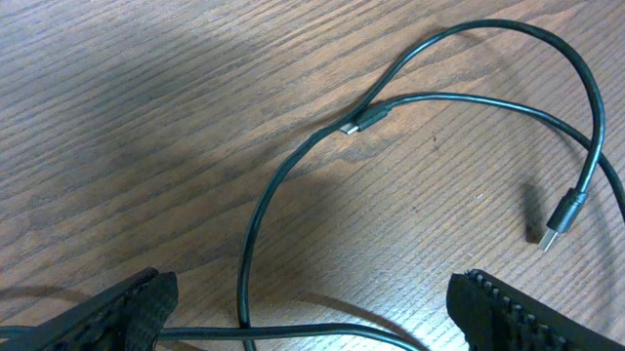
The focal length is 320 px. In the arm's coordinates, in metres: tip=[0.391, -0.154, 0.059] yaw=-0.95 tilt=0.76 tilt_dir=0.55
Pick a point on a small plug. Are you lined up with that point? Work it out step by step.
Small plug: at (571, 203)
Spot straight below the gripper: (303, 282)
Offset right in the image ~ 0.135 m
Offset up in the image ~ 0.040 m
Image right, in the arm's axes = (cos(yaw), sin(yaw)) = (cos(-0.95), sin(-0.95)) = (0.582, -0.813)
Image up, in the arm's axes = (-sin(yaw), cos(yaw)) = (0.813, 0.582)
Move = offset right * image right + offset up * image up = 0.135 * (0.582, -0.813) + 0.040 * (0.813, 0.582) = (0.111, -0.086) m
Goal = tip + move = (0.391, -0.154) + (0.111, -0.086) = (0.502, -0.240) m
Length of the move = sqrt(0.111**2 + (-0.086)**2) = 0.140 m
Lined up (within 0.02 m)? 0.140 >= 0.02, so no
